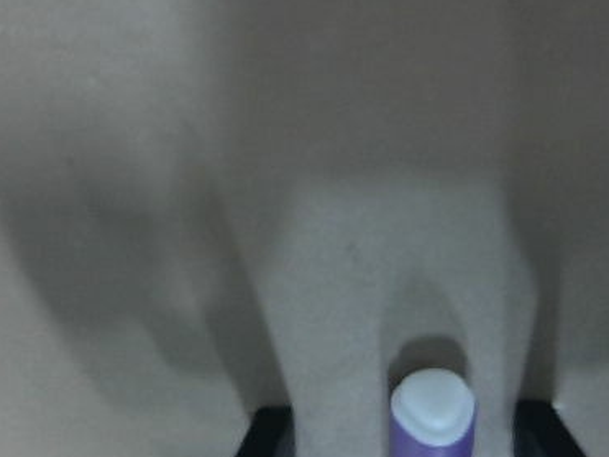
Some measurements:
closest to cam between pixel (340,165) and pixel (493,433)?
Pixel (340,165).
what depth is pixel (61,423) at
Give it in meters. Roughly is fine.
0.15 meters.
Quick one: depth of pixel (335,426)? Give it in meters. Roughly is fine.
0.15 meters.
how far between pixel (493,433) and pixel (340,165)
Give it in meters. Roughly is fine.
0.07 meters.
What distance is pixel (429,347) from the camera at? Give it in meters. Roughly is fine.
0.14 meters.
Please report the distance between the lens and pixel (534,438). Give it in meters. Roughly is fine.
0.14 meters.
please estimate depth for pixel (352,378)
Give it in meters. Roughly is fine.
0.15 meters.
